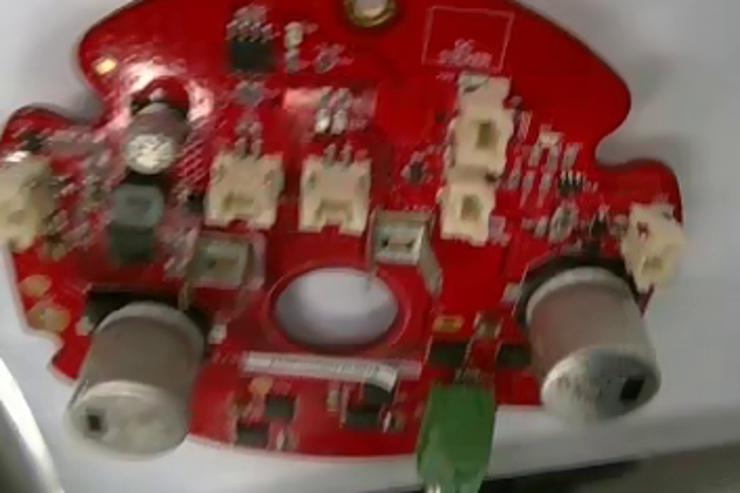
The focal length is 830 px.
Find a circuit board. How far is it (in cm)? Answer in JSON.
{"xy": [221, 147], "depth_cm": 10.1}
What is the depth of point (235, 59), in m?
0.094
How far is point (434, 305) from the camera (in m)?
0.120
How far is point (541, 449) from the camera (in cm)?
14.5
